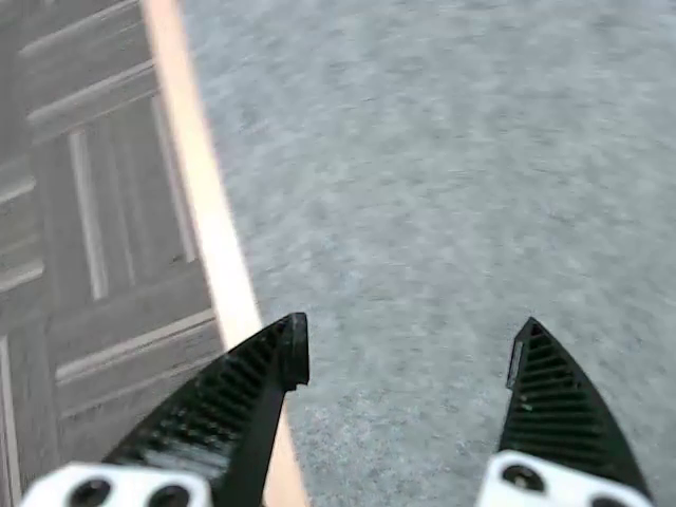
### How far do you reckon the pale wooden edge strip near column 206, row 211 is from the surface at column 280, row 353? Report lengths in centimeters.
18.7 centimeters

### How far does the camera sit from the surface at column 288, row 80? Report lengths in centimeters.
29.5 centimeters

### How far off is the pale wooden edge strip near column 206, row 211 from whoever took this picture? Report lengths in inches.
11.3 inches

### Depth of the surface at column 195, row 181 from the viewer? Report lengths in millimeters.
294 millimeters

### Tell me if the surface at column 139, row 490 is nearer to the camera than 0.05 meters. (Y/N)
N

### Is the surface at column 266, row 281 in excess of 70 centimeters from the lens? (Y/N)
N

